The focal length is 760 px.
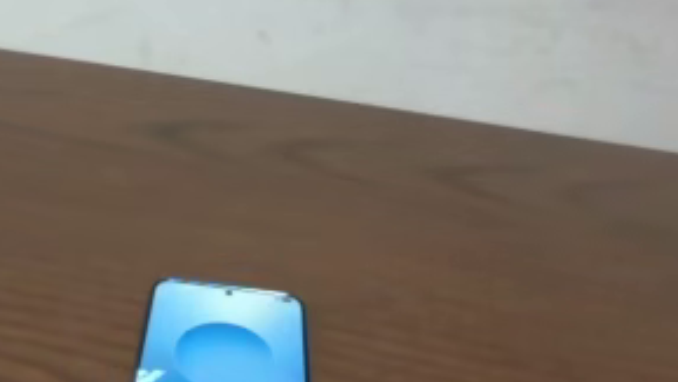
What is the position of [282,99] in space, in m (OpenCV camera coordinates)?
(-0.046, -0.071, 0.601)

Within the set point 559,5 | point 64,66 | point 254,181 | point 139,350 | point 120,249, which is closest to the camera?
point 139,350

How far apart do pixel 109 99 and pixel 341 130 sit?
0.17m

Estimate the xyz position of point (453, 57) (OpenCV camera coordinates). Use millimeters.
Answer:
(85, -102, 615)

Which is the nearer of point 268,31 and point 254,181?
point 254,181

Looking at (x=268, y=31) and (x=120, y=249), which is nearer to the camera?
(x=120, y=249)

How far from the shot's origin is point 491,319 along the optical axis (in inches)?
16.31

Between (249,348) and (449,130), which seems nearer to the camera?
(249,348)

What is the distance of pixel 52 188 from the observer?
1.387 ft

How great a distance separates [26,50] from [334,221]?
29.4 cm

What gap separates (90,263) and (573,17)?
415 millimetres

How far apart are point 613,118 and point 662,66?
51 mm

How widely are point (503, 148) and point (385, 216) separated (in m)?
0.17

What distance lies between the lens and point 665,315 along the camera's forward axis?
0.46 meters

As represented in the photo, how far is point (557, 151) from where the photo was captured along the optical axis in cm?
62.8

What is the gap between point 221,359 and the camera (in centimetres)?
32.5

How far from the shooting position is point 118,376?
31.3cm

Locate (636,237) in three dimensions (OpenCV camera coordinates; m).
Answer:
(0.190, 0.031, 0.532)

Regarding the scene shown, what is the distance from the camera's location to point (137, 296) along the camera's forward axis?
36.2cm

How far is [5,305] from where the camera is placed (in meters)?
0.33

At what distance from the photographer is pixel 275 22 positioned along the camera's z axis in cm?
58.5

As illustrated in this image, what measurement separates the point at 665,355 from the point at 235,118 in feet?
1.01

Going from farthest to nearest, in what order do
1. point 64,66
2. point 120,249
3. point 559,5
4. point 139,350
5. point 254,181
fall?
point 559,5, point 64,66, point 254,181, point 120,249, point 139,350
